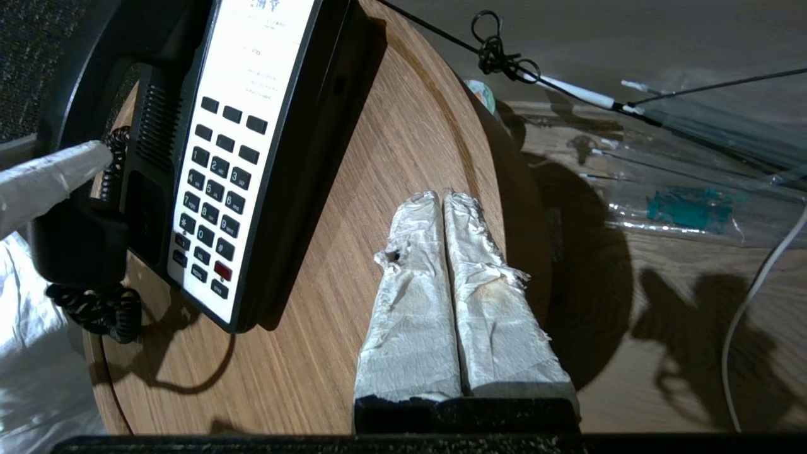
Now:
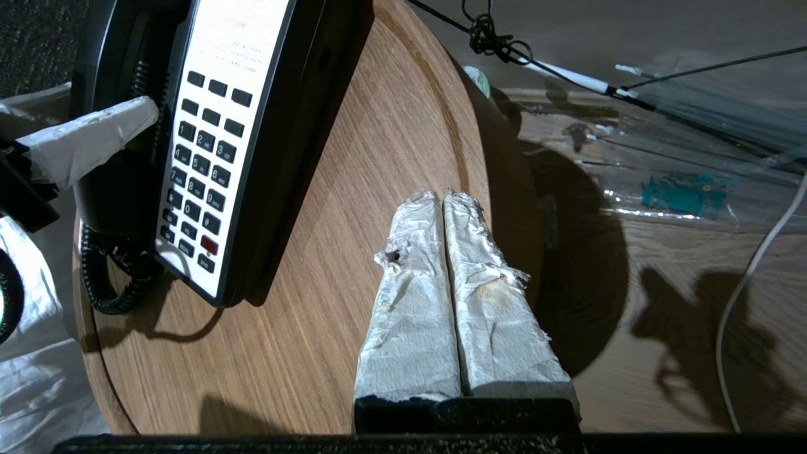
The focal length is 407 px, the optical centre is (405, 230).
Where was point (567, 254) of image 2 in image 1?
[571, 267]
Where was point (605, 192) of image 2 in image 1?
[610, 205]
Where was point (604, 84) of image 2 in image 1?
[610, 100]
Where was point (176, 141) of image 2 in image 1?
[190, 166]
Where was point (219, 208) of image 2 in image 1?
[233, 234]
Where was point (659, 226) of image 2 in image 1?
[664, 240]
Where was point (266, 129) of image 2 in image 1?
[281, 154]
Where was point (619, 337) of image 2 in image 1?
[623, 350]
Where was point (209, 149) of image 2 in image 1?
[223, 175]
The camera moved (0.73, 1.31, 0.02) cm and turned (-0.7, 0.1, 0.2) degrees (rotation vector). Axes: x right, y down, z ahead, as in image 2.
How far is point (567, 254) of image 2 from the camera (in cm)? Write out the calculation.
Same point in image 1: (571, 267)
Lens distortion: small
With the camera's turn undone = (571, 267) rotated by (0.7, -0.1, -0.2) degrees = (570, 261)
Shift in y = 261 - 254 = 7 px, too small to triangulate
Depth by eye ≈ 74.8 cm
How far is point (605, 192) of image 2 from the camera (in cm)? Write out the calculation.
Same point in image 1: (610, 205)
Lens distortion: small
With the camera's turn undone = (610, 205) rotated by (0.7, -0.1, -0.2) degrees = (609, 199)
Shift in y = 199 - 192 = 7 px, too small to triangulate
Depth by eye ≈ 71.3 cm
